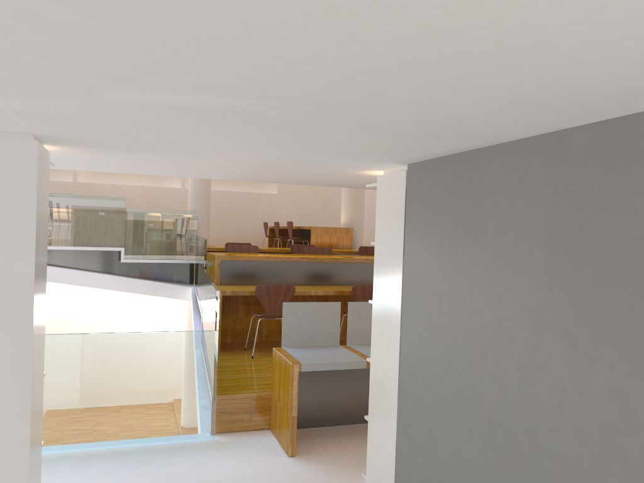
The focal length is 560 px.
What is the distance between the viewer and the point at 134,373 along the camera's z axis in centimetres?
370

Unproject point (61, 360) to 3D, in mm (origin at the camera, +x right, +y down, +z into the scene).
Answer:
(-1662, 760, 3556)

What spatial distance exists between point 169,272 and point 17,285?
6.87 m

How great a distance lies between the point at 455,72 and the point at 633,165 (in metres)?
0.66

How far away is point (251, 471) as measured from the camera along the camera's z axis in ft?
11.2

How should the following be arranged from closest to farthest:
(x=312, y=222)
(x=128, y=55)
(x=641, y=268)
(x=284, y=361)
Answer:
(x=128, y=55)
(x=641, y=268)
(x=284, y=361)
(x=312, y=222)

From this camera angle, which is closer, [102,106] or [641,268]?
[641,268]

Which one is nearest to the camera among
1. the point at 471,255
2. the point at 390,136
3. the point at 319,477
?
the point at 390,136

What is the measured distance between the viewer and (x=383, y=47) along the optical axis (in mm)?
1051

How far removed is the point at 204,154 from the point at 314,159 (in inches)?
20.8

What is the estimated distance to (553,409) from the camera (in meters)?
1.76

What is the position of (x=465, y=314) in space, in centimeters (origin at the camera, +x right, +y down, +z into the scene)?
(58, 29, 224)

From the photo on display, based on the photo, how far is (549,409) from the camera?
5.84ft

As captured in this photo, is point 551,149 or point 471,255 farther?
point 471,255

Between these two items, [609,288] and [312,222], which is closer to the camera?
[609,288]

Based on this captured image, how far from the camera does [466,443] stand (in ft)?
7.23

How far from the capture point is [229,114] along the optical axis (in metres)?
1.72

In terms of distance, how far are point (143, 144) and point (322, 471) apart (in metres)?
2.24

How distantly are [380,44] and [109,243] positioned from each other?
806 cm

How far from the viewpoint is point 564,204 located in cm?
174

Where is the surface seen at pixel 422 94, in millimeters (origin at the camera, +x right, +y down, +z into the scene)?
(252, -366, 1391)

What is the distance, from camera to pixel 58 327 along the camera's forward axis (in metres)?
11.6

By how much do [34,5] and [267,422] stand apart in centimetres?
364
